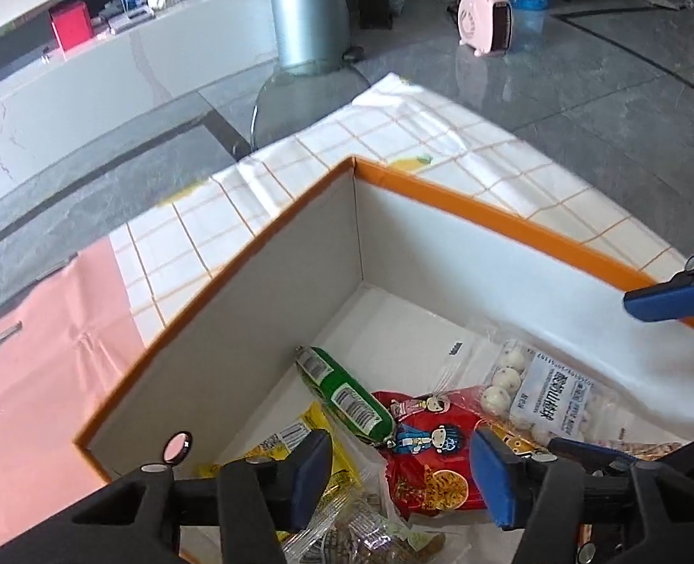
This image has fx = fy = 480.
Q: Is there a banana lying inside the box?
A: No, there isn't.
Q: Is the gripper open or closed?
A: It's open.
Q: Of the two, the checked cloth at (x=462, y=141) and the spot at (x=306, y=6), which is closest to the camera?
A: the checked cloth
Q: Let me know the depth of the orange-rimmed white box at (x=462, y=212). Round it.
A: around 25 cm
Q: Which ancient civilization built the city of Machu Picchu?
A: The Inca civilization built Machu Picchu in the 15th century.
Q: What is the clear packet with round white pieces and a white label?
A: A packet of snacks
